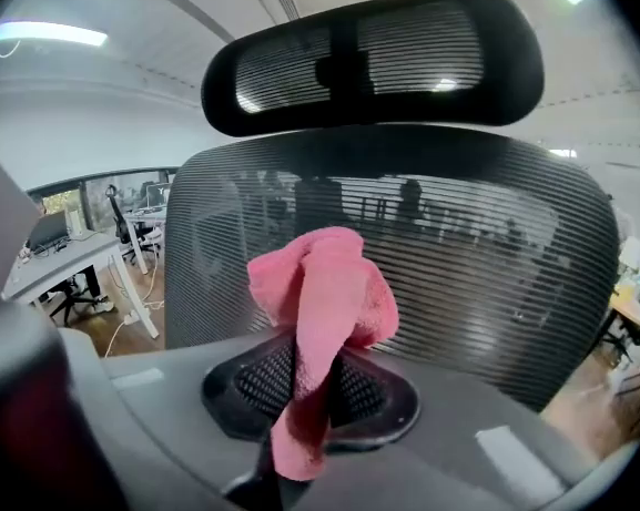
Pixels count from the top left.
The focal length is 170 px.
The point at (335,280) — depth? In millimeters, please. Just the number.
81
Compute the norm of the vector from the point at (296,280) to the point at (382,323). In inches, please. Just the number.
2.1
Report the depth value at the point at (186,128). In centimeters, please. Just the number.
229.0
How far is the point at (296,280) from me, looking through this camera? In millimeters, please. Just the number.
100
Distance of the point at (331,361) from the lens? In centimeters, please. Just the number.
8.1
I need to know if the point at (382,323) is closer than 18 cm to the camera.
Yes.
